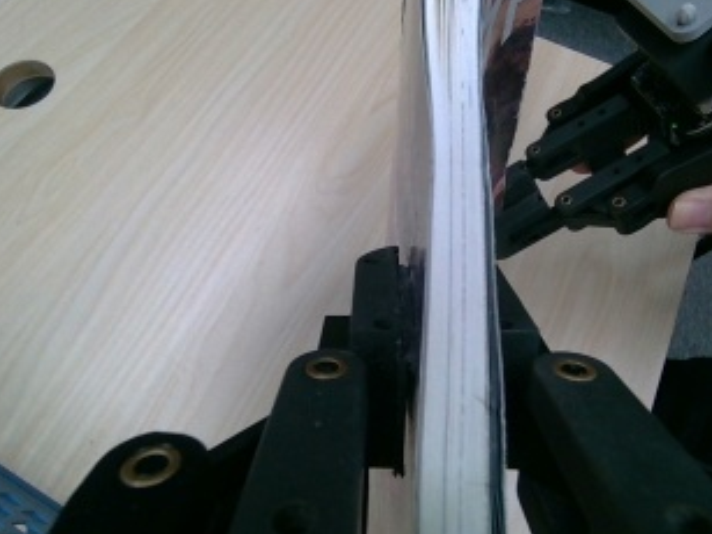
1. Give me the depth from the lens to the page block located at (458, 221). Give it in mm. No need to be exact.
77 mm.
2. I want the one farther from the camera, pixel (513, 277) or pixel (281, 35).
Pixel (281, 35).
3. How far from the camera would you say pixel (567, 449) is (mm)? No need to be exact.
59 mm.
